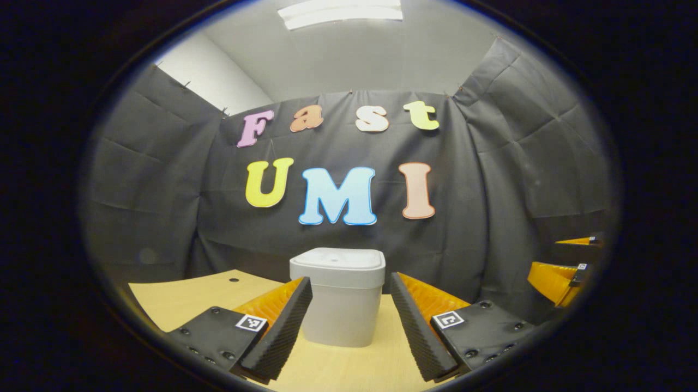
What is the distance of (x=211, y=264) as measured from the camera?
1014 mm

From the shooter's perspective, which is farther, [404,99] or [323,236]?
[404,99]

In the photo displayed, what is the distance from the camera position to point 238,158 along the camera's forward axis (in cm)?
116.2

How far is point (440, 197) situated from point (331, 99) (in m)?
1.155

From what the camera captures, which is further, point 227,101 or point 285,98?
point 285,98

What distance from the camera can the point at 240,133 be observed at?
1221mm

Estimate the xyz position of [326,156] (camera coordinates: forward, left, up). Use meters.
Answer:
(1.052, 0.125, 0.321)

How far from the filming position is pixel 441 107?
3.414ft

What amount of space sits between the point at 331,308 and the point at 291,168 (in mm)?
959

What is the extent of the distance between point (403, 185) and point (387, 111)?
25.42 inches

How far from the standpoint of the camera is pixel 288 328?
0.077m

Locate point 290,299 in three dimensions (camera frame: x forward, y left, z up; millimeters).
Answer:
(106, 42, -84)

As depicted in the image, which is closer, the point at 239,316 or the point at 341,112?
the point at 239,316

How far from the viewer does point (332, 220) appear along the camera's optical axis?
953 mm

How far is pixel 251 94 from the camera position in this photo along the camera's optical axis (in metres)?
2.192

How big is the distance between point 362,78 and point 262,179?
8.035 feet

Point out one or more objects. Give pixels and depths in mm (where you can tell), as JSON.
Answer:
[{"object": "light wood tabletop", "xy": [185, 299]}, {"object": "rounded-square lid", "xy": [337, 259], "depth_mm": 410}]

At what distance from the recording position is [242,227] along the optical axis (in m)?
1.028
